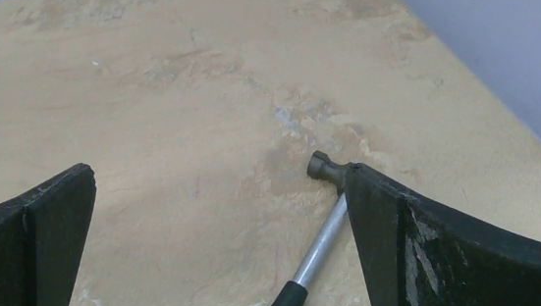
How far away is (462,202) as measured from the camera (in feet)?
0.907

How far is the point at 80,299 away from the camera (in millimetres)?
233

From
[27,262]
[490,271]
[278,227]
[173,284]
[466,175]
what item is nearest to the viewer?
[490,271]

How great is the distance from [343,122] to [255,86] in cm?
7.4

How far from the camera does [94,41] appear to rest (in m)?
0.372

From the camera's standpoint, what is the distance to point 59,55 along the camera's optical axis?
0.360m

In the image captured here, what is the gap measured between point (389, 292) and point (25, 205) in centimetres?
9.5

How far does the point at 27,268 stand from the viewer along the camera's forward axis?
0.314 feet

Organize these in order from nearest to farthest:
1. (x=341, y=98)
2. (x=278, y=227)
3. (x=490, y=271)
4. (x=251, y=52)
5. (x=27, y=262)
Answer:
(x=490, y=271)
(x=27, y=262)
(x=278, y=227)
(x=341, y=98)
(x=251, y=52)

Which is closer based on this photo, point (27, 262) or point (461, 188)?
point (27, 262)

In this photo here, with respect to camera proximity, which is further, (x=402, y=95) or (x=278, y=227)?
(x=402, y=95)

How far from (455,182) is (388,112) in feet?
0.223

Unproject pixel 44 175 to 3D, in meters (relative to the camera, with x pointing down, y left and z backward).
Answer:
(0.016, 0.157, -0.282)

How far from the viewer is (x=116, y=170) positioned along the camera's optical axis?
0.942 feet

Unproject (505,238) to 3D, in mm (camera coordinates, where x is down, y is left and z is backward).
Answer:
(17, -46, -90)

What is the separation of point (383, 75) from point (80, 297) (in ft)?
0.879

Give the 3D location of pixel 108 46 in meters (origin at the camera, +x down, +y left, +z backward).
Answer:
(-0.096, 0.146, -0.367)

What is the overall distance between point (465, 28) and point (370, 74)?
0.107m

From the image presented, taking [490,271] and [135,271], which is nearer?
[490,271]

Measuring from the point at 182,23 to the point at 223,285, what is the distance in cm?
25.2

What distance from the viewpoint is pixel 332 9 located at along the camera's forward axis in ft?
1.314

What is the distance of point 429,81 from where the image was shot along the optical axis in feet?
1.119

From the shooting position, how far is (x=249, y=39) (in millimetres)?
373
